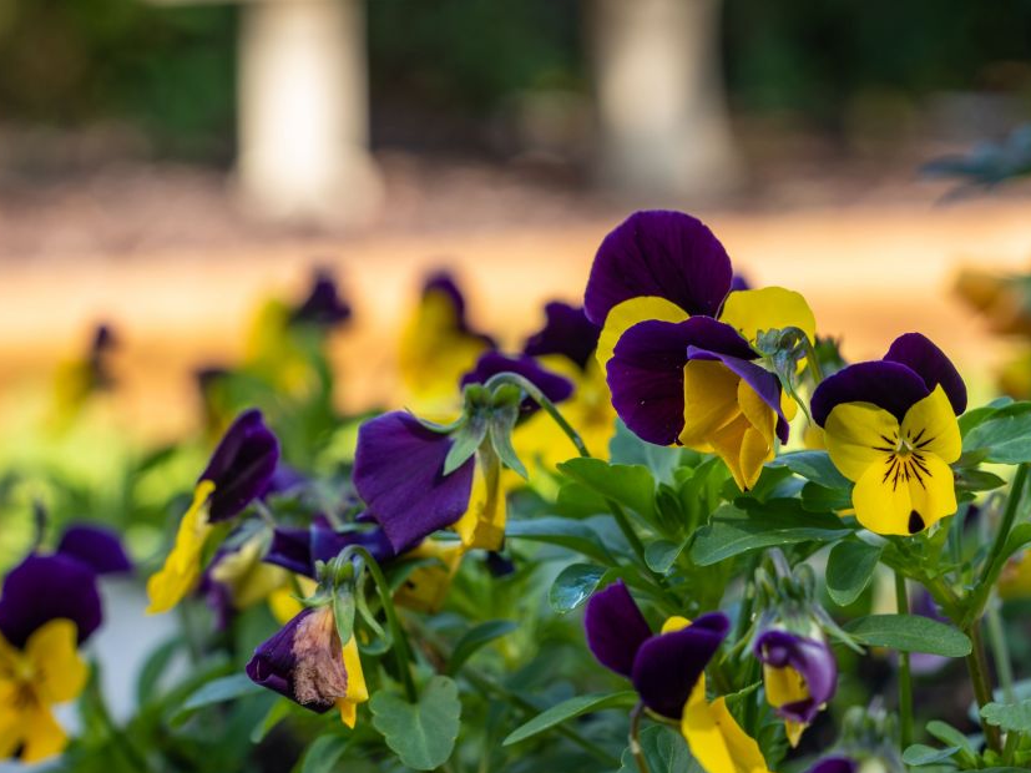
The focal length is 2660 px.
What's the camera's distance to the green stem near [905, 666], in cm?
46.5
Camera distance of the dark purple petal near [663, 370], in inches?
17.5
